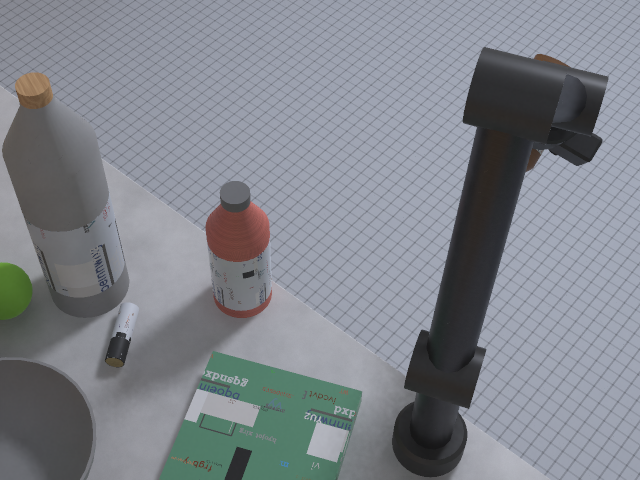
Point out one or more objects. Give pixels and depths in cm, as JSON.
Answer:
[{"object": "bottle", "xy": [65, 201], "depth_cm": 95.2}]

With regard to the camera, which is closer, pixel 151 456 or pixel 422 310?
pixel 151 456

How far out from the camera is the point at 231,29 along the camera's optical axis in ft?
8.843

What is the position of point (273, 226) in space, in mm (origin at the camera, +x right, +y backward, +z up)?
(-106, -2294, 31)

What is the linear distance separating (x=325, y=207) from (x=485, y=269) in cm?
154.6

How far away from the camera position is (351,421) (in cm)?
101.2

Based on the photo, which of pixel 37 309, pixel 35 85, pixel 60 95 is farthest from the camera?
pixel 60 95

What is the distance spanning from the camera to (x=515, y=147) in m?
0.713

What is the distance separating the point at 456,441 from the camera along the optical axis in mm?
988

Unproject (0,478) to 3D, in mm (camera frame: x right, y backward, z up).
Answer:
(-314, -989, -234)

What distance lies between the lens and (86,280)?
1.055 meters

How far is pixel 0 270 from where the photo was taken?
107.5 centimetres

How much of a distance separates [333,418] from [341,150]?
1479 mm

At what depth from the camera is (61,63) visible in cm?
260.4

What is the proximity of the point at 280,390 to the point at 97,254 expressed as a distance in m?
0.234

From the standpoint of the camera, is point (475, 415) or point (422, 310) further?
point (422, 310)

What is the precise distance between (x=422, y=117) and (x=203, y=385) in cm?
159.0

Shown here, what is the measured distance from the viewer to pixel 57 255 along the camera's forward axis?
1.017 metres
